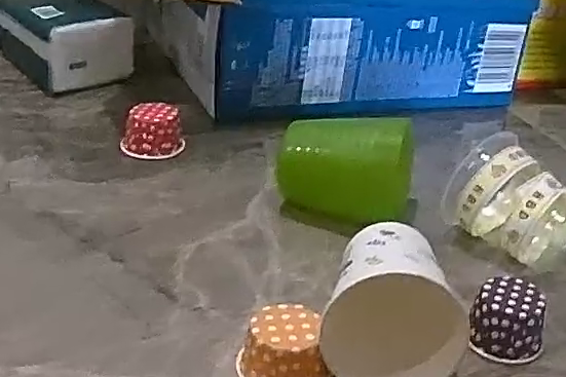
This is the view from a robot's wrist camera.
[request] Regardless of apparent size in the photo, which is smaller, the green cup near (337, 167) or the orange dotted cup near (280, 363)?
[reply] orange dotted cup
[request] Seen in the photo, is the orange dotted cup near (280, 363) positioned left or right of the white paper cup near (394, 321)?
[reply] left
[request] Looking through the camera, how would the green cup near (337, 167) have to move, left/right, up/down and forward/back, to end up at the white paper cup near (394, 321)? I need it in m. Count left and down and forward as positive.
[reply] -0.034, 0.086, -0.120
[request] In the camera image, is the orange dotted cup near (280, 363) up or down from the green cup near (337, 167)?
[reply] down
